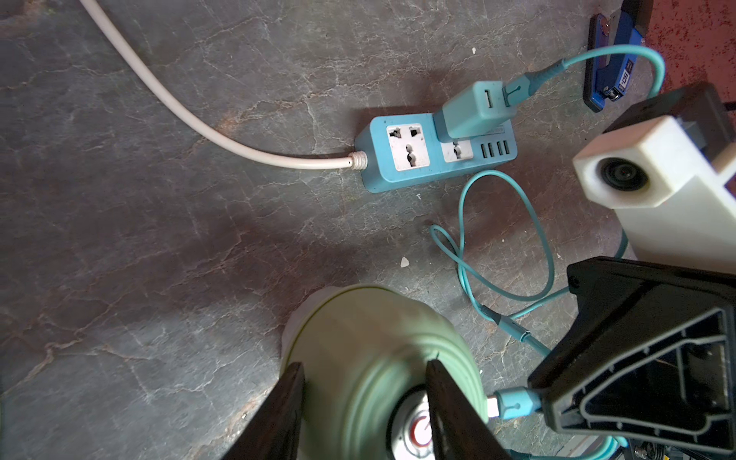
**Question:** Quick one: is the round silver button at pixel [414, 431] leftward of the tool tip? Yes or no?
**Answer:** no

**Question:** Quick one: is the teal cube adapter at pixel [474, 109] leftward of the tool tip? Yes or no?
**Answer:** no

**Question:** Quick one: is the teal plastic power strip at pixel [418, 159] leftward of the tool tip? Yes or no?
**Answer:** no

